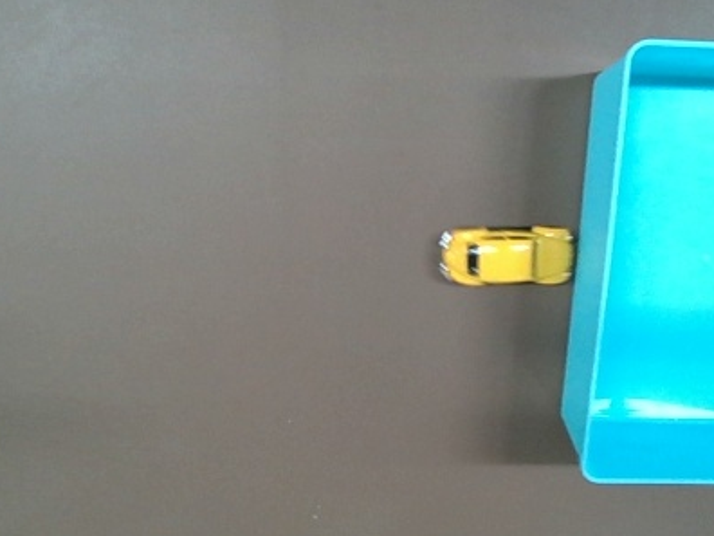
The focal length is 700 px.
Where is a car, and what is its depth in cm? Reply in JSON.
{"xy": [478, 255], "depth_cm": 56.8}
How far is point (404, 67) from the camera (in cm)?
56.1
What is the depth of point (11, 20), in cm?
54.7
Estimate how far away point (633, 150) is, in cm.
58.0
